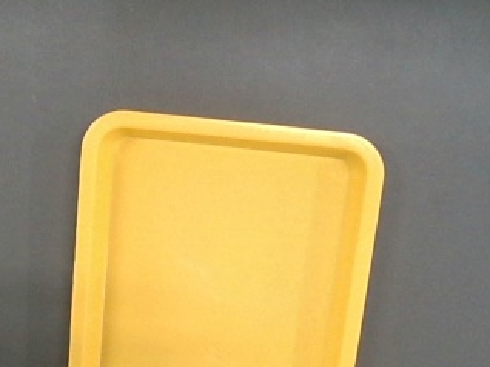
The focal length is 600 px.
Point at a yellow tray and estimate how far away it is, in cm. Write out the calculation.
Location: (224, 238)
Opposite edges: (74, 281), (362, 311)
Size in the image = sqrt((362 - 74)**2 + (311 - 281)**2) = 290 px
Real size ~ 26.2 cm
Distance = focal length * real size / size in the image = 600 * 26.2 / 290 = 54.2 cm
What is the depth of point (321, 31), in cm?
52.3
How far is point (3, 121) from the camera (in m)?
0.548
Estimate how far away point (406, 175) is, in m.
0.542
